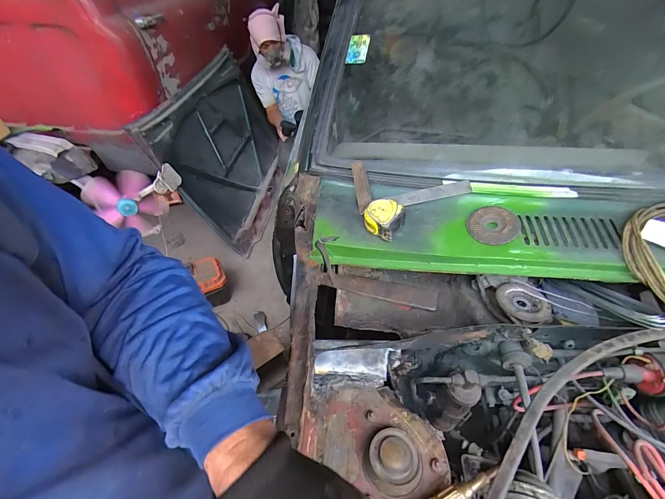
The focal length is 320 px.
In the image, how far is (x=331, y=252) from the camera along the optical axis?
1.909ft

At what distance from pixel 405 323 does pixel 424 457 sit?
0.236m

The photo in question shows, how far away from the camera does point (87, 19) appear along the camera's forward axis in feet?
3.994

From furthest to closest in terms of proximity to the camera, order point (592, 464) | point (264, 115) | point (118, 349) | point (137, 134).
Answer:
point (264, 115) → point (137, 134) → point (592, 464) → point (118, 349)

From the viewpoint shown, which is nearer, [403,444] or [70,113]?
[403,444]

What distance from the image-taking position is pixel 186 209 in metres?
2.208

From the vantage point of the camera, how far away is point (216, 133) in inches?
70.54

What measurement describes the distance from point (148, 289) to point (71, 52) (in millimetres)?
1619

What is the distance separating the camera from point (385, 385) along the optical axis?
504 millimetres

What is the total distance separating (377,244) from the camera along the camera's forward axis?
1.850 ft

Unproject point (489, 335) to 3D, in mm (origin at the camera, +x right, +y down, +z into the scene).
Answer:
(260, 142, 526)

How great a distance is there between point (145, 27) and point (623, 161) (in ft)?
5.556

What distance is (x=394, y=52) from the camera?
69.2 centimetres

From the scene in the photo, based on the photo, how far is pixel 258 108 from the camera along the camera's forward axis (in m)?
2.082

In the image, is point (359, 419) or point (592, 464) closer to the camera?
point (359, 419)

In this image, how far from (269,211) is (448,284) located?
1.668 meters

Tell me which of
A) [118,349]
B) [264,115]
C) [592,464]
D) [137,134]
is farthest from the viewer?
[264,115]

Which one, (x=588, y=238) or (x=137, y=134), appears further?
(x=137, y=134)

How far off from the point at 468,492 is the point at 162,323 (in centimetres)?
38.4

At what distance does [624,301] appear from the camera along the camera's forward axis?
1.743ft

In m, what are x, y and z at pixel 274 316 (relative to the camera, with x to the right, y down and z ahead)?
(-0.293, 0.335, 1.598)

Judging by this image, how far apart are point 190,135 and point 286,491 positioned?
1.753 m

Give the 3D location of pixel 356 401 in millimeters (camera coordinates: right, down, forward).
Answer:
(35, 225, 471)
